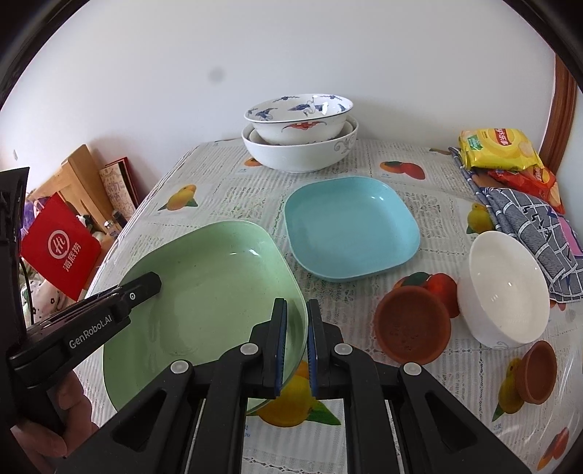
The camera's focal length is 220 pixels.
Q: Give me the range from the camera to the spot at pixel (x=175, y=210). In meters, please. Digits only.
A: 0.331
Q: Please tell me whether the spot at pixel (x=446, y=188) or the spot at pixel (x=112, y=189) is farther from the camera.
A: spot at pixel (x=112, y=189)
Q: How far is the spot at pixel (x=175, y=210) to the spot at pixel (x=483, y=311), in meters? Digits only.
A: 0.419
